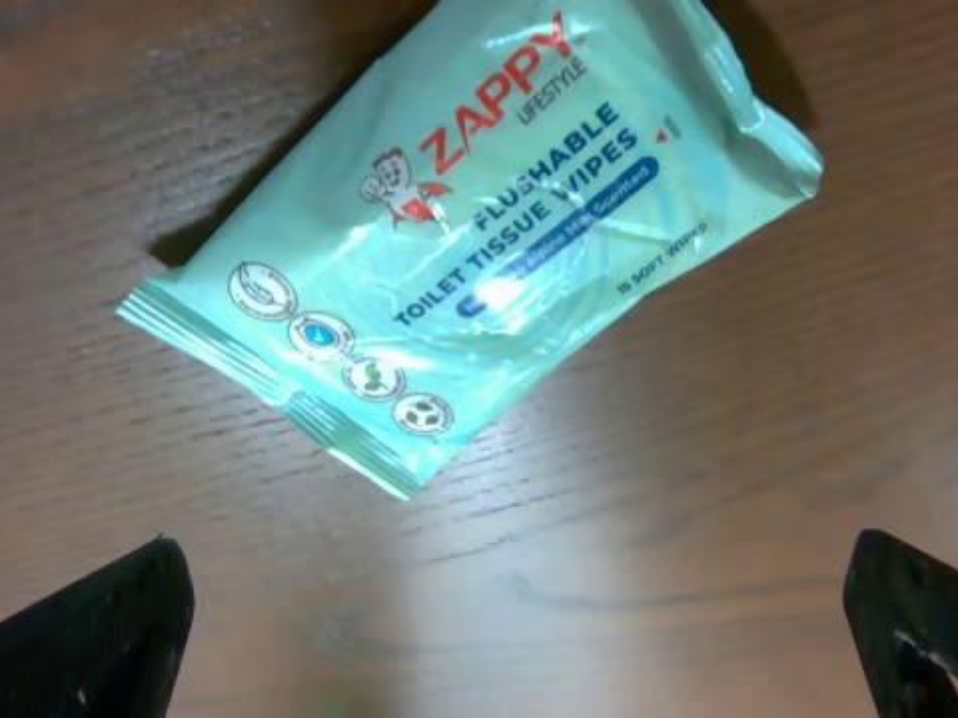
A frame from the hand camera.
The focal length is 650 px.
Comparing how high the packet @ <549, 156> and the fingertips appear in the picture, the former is higher.
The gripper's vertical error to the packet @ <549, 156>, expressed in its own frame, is 55 millimeters up.
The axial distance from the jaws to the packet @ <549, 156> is 52 millimeters.
